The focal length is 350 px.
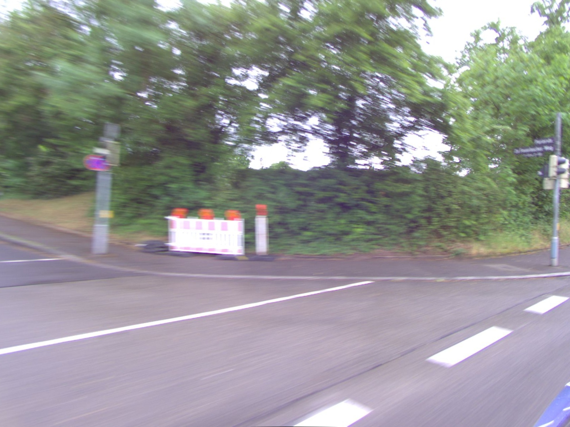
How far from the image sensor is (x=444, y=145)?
1183 cm

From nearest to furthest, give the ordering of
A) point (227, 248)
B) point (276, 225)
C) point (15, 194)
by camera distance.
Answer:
1. point (227, 248)
2. point (276, 225)
3. point (15, 194)

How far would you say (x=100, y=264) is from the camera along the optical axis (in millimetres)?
8774

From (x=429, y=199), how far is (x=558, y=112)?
5.53 metres

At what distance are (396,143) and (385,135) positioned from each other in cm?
98

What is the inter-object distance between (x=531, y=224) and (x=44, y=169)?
2226cm

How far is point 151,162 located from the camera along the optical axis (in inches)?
550

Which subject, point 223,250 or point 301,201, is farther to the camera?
point 301,201

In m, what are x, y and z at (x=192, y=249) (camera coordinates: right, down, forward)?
(-2.64, 1.01, 10.25)

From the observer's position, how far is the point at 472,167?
38.6ft

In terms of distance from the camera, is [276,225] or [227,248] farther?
[276,225]

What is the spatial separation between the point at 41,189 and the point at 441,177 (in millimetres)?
18125

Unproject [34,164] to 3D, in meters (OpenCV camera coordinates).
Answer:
(-12.38, -2.35, 17.78)

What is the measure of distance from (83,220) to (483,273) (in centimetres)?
1386

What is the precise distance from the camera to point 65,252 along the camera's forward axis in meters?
9.63

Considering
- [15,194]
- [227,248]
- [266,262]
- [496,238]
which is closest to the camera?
[266,262]

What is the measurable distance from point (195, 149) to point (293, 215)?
4.57 m

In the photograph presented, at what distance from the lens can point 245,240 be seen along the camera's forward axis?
10543 millimetres

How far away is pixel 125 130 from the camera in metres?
12.6

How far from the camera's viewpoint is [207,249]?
1016cm

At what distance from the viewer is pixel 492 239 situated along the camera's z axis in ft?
37.3

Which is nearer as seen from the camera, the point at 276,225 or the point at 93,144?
the point at 276,225

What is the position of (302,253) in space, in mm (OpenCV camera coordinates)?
(510, 1103, 9990)
